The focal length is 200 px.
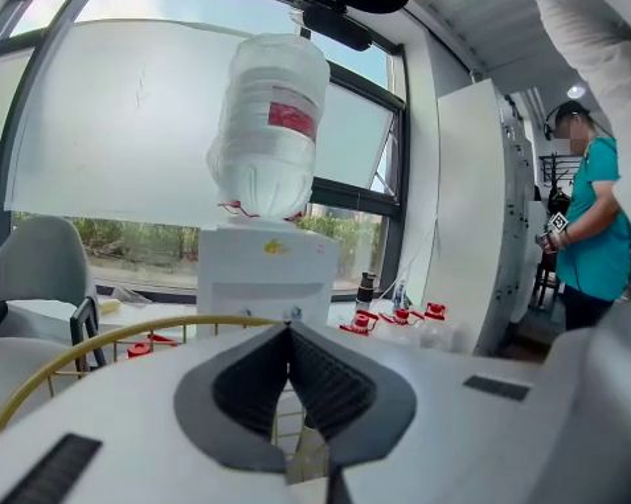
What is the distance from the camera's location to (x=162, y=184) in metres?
0.771

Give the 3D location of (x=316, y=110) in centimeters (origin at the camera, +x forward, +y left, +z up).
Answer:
(42.4, -1.3, 35.0)

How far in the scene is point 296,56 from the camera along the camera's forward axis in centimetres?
33.2

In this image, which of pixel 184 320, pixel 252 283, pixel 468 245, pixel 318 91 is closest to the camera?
pixel 184 320

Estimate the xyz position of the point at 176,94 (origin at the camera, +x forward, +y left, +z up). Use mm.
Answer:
(677, 699, 805)

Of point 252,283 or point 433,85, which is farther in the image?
point 433,85

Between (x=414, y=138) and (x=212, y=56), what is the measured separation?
1.455 m

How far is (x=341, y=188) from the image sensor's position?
45.62 inches

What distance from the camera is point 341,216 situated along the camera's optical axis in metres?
1.384

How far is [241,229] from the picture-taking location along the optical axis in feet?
1.111

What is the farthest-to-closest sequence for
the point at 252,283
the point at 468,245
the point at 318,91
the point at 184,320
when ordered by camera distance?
the point at 468,245 → the point at 318,91 → the point at 252,283 → the point at 184,320

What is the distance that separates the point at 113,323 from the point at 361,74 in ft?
6.970

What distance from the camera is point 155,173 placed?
2.435ft

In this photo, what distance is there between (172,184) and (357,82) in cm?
134.2

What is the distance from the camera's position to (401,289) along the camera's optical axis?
1.333 metres

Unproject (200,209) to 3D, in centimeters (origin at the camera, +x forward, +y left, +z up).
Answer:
(89.3, 58.5, 20.7)

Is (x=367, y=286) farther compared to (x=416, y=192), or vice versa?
(x=416, y=192)

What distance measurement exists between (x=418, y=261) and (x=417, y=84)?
4.420 feet

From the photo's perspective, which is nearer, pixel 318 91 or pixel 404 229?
pixel 318 91

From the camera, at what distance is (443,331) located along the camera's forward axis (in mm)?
999

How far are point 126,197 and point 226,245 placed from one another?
2.920ft

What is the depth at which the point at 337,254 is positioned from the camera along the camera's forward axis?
1.513 feet

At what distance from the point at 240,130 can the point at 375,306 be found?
50.94 inches
